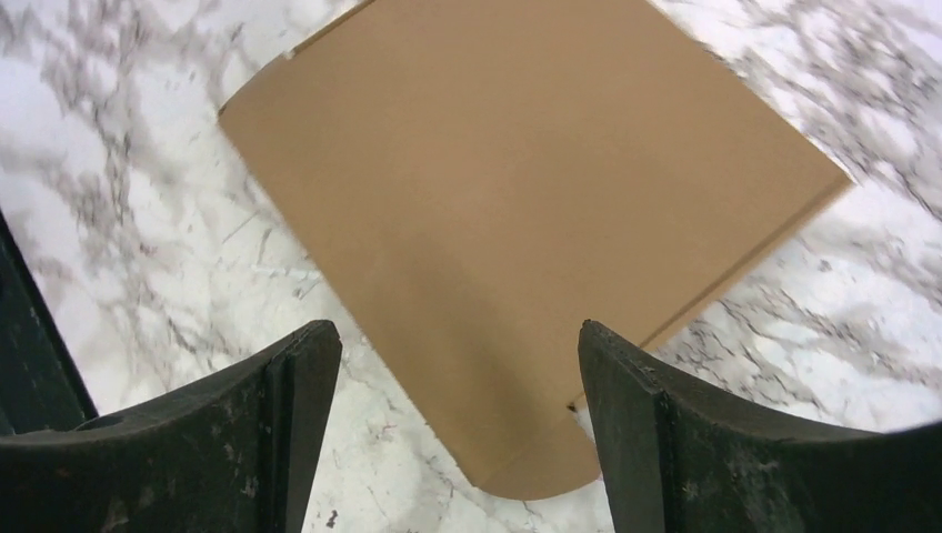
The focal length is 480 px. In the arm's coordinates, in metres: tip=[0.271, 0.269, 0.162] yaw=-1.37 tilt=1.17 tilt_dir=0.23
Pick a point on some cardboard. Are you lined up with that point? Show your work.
Cardboard: pixel (531, 174)
Where the gripper would land, going straight down: (477, 361)
Error right in the picture ≈ 0.030 m
Error up in the picture ≈ 0.095 m
Picture right, in the arm's axes = (cos(yaw), sin(yaw)) = (cos(-1.37), sin(-1.37)) = (0.199, -0.980)
Picture up, in the arm's axes = (-sin(yaw), cos(yaw)) = (0.980, 0.199)
Move = error right × picture right + error up × picture up = 0.030 × (0.199, -0.980) + 0.095 × (0.980, 0.199) = (0.099, -0.010) m
Target = tip + move = (0.271, 0.269) + (0.099, -0.010) = (0.370, 0.259) m
Distance to move = √(0.099² + (-0.010)²) = 0.100 m
Lined up (within 0.02 m)? 0.100 ≥ 0.02, so no
